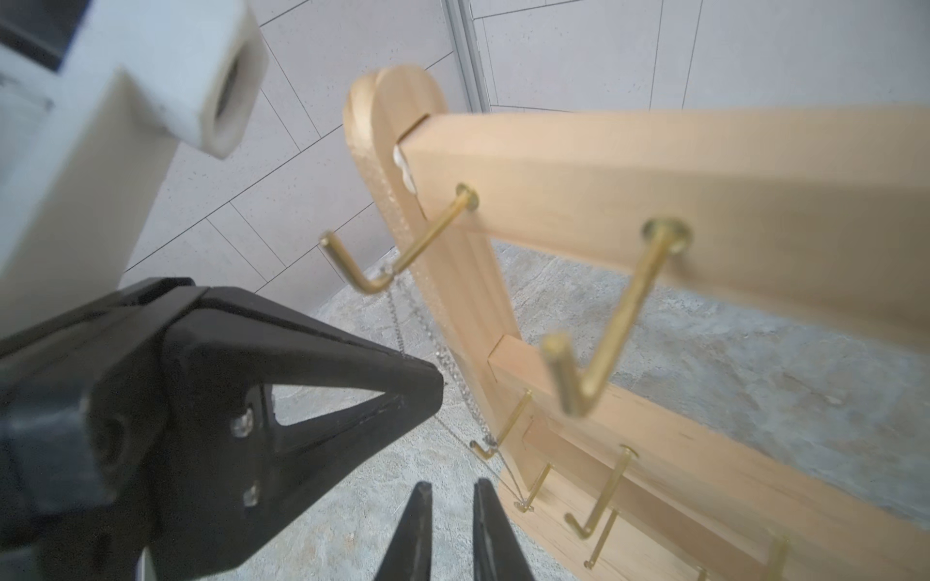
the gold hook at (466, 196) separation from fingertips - 7.7 cm
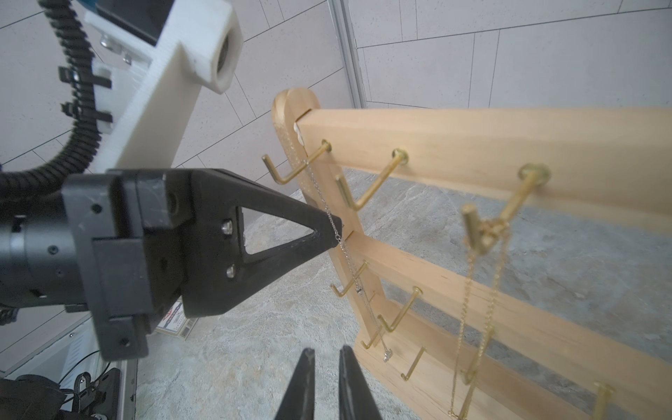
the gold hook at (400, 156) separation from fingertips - 7.9 cm
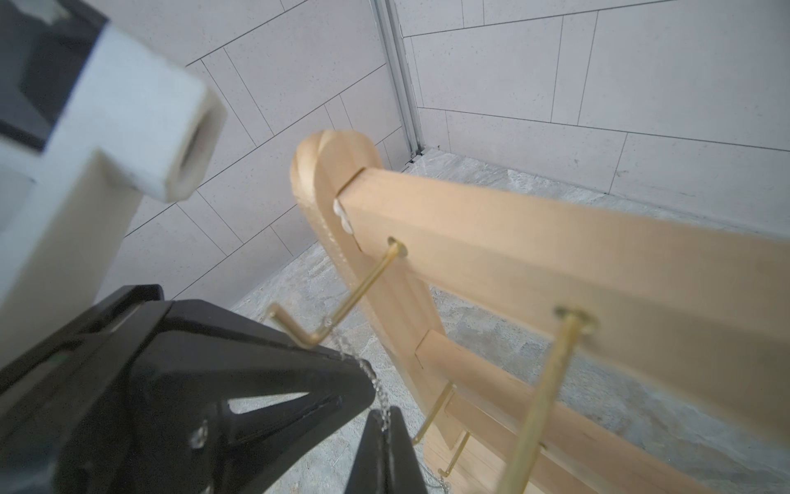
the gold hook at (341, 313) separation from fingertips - 5.2 cm
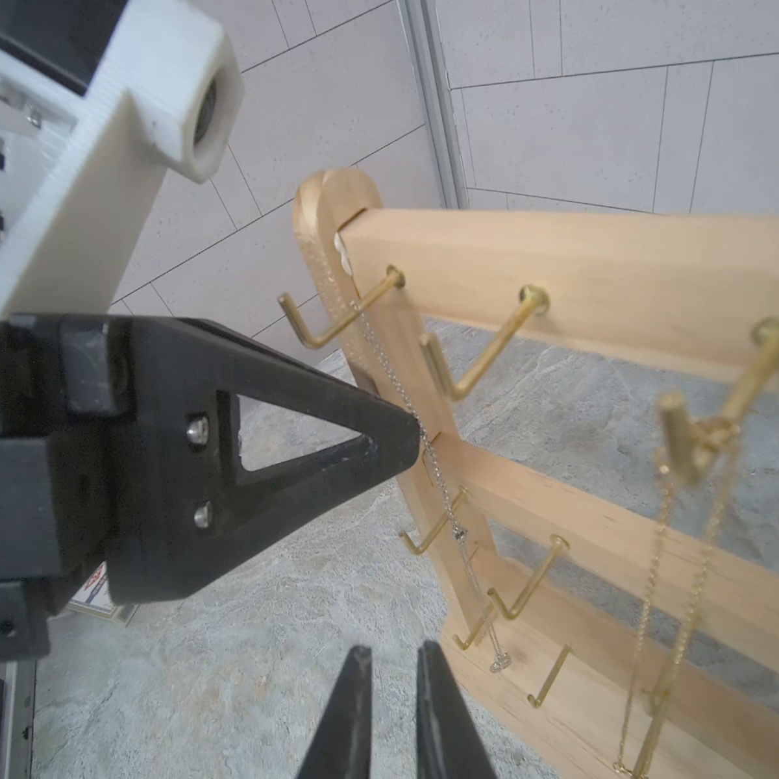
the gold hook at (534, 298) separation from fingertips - 7.8 cm
